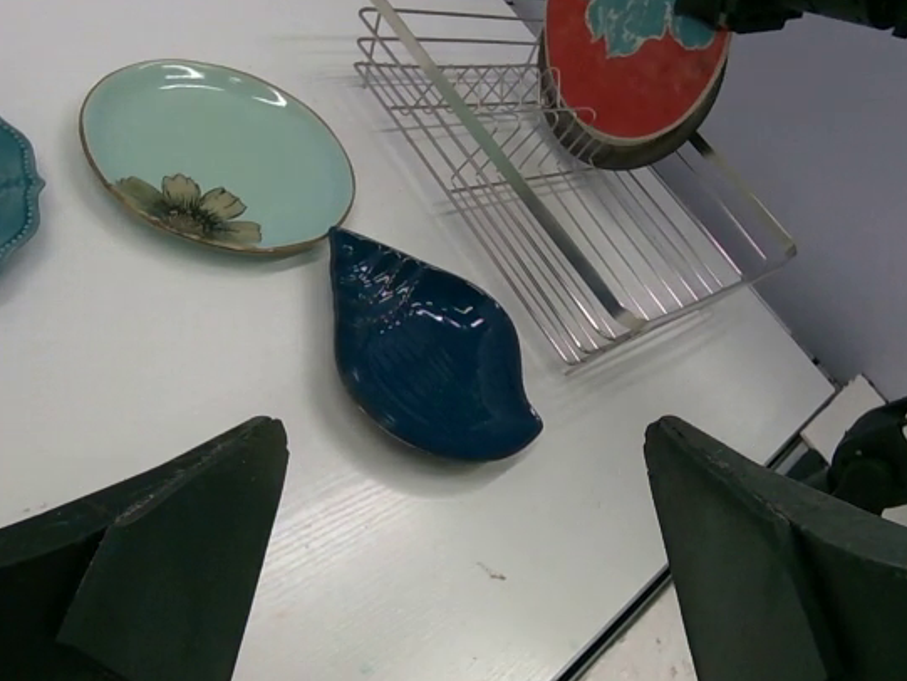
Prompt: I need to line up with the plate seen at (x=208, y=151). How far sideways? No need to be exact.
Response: Measured left/right from the fingertips, the plate seen at (x=208, y=151) sits 21 cm to the left.

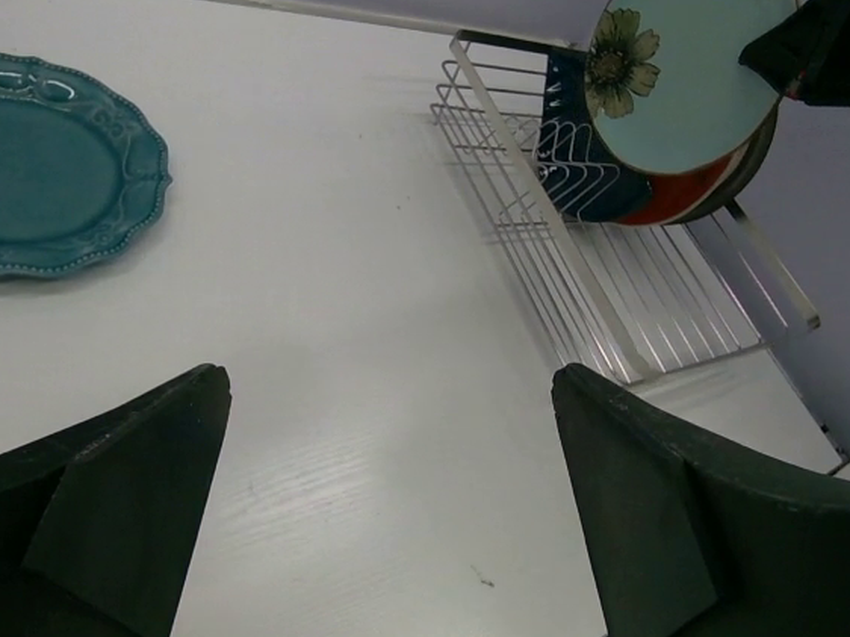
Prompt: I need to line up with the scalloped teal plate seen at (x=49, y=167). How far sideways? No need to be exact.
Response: Measured left/right from the fingertips, the scalloped teal plate seen at (x=49, y=167) sits 26 cm to the left.

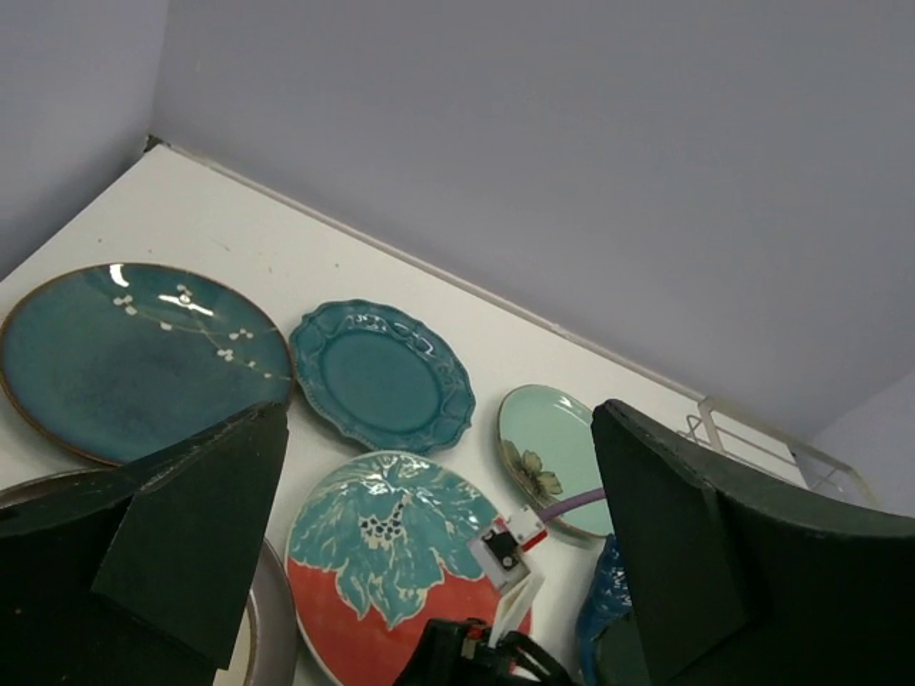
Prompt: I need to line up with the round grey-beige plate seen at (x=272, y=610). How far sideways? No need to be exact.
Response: Measured left/right from the fingertips, the round grey-beige plate seen at (x=272, y=610) sits 12 cm to the left.

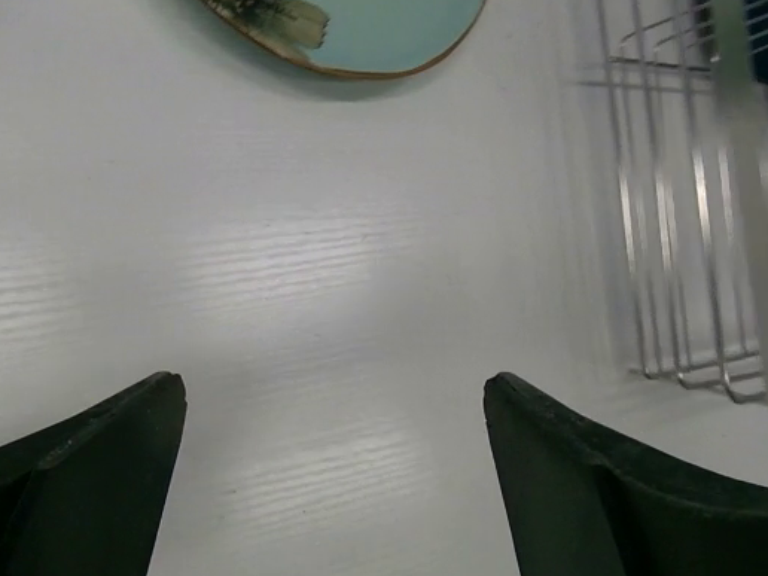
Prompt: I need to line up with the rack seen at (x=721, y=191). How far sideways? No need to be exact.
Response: Measured left/right from the fingertips, the rack seen at (x=721, y=191) sits 27 cm to the right.

